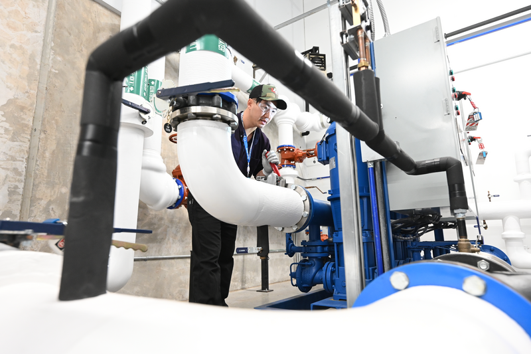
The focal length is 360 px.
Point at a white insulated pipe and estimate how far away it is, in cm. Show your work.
Pixel: (127, 190)
Endpoints: (116, 291), (135, 94)
Size in the image = √((135 - 116)² + (291 - 94)²) = 198 px
True size ≈ 102.0 cm
Distance = focal length × true size / size in the image = 360 × 102.0 / 198 = 185.5 cm
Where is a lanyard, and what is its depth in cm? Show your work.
Pixel: (248, 151)
Endpoints: (244, 129), (248, 177)
Size in the image = √((248 - 244)² + (177 - 129)²) = 48 px
True size ≈ 33.7 cm
Distance = focal length × true size / size in the image = 360 × 33.7 / 48 = 252.8 cm
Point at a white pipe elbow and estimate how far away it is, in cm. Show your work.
Pixel: (229, 180)
Endpoints: (177, 135), (290, 226)
Size in the image = √((290 - 177)² + (226 - 135)²) = 145 px
True size ≈ 60.9 cm
Distance = focal length × true size / size in the image = 360 × 60.9 / 145 = 151.2 cm
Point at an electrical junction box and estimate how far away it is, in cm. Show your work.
Pixel: (419, 115)
Endpoints: (411, 29), (429, 206)
Size in the image = √((429 - 411)² + (206 - 29)²) = 178 px
True size ≈ 97.1 cm
Distance = focal length × true size / size in the image = 360 × 97.1 / 178 = 196.4 cm
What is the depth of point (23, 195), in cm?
213.5
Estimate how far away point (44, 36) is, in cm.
236.7
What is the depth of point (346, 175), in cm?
175.3
